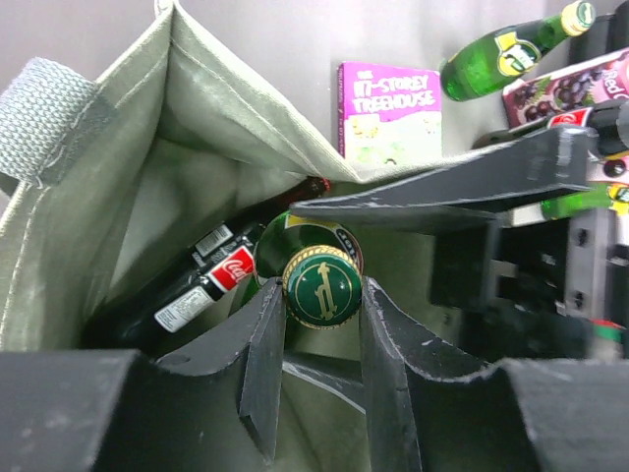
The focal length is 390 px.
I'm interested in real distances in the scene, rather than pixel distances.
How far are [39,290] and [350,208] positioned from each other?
147 mm

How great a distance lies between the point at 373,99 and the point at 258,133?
31.6cm

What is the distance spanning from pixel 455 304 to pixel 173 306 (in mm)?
281

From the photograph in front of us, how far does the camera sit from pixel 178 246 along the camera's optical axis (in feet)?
1.38

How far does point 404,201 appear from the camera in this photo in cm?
15.5

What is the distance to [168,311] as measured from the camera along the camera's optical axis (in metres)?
0.36

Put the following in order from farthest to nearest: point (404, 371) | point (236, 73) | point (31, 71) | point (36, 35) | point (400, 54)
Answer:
1. point (400, 54)
2. point (36, 35)
3. point (236, 73)
4. point (31, 71)
5. point (404, 371)

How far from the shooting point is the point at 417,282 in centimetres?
25.8

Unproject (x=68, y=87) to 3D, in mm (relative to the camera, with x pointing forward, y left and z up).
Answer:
(121, 80, 48)

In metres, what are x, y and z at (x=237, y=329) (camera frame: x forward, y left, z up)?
(0.093, 0.020, -0.023)

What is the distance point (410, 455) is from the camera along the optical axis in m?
0.07

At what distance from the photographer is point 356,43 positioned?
0.48 meters

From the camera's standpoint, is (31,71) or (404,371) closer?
(404,371)

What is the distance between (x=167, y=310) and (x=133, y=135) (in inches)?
7.95

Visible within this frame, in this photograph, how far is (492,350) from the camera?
0.15 metres

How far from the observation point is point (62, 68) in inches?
4.77

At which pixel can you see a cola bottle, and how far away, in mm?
(211, 280), 373 mm

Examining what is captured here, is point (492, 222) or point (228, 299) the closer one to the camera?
point (492, 222)
